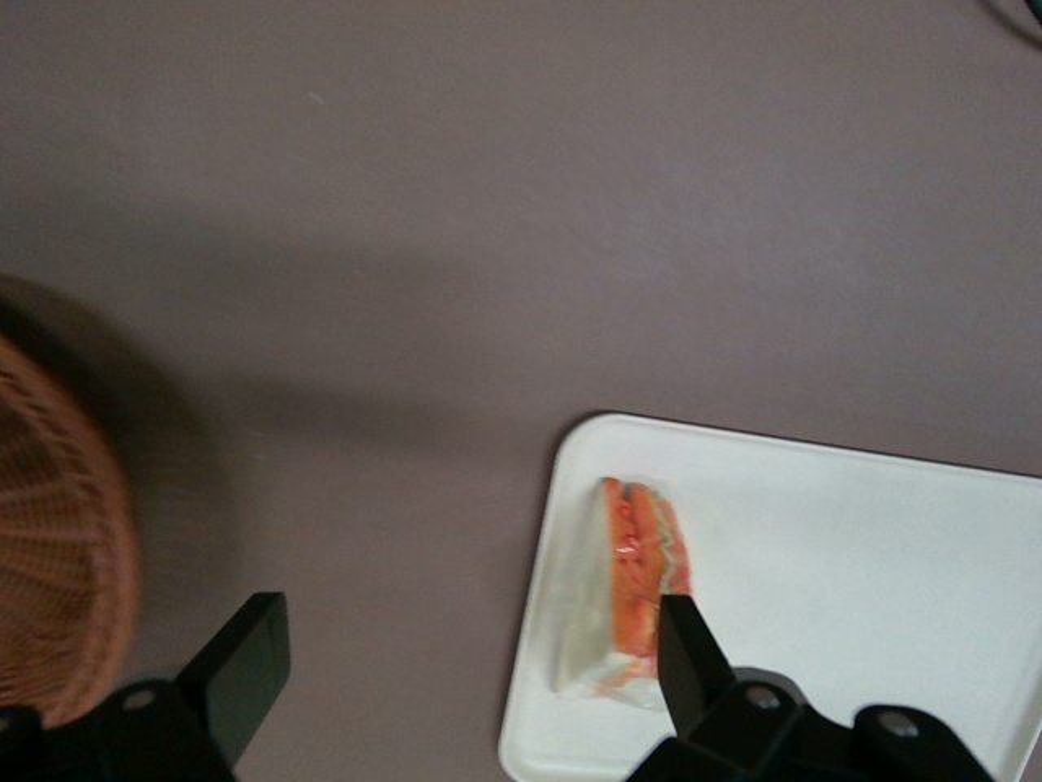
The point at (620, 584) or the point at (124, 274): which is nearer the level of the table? point at (124, 274)
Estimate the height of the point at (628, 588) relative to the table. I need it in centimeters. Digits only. 7.3
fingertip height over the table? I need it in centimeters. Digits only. 21.1
